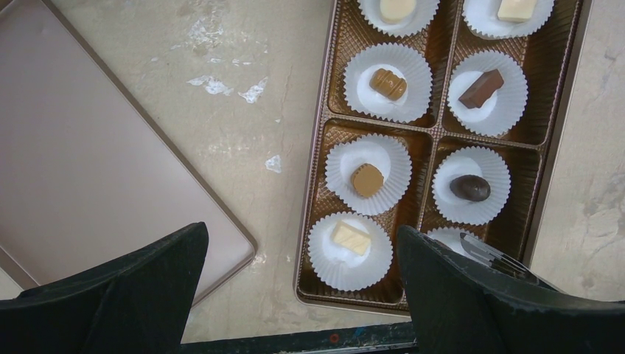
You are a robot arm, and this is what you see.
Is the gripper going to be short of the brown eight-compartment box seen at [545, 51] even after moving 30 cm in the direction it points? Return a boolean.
false
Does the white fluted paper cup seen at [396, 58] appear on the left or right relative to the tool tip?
right
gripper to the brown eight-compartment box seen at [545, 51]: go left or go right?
right
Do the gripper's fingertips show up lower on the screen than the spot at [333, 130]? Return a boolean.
true
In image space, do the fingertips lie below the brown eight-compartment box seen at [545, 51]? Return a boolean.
true
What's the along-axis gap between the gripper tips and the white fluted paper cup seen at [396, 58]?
18.6 cm
